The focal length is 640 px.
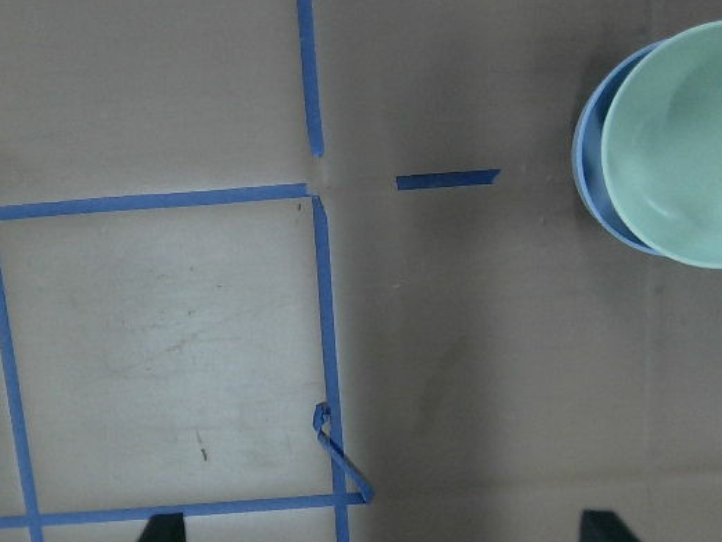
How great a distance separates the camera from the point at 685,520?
508mm

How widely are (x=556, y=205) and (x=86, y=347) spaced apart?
359 millimetres

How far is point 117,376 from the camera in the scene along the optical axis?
471 mm

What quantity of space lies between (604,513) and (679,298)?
388 millimetres

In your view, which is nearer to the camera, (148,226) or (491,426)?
(148,226)

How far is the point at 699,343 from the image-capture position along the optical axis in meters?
0.487

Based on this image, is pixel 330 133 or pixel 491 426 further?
pixel 491 426

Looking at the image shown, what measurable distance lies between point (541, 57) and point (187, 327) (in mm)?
316

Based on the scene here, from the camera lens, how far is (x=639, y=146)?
1.494 feet

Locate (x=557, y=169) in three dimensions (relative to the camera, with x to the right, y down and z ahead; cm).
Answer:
(14.0, -7.2, 46.4)

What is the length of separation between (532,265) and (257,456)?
0.252m

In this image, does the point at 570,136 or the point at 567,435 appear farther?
the point at 567,435

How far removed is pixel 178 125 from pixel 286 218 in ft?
0.325

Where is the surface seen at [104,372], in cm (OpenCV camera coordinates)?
(-19.1, 7.5, 47.0)

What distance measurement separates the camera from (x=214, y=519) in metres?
0.492

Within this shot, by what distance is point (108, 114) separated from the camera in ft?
1.458

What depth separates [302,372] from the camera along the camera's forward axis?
1.565ft

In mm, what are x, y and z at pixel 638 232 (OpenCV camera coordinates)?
(172, -24, 405)

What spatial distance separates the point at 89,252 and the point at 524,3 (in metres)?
0.352

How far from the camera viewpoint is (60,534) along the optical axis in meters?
0.489

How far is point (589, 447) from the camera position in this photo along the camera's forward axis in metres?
0.495
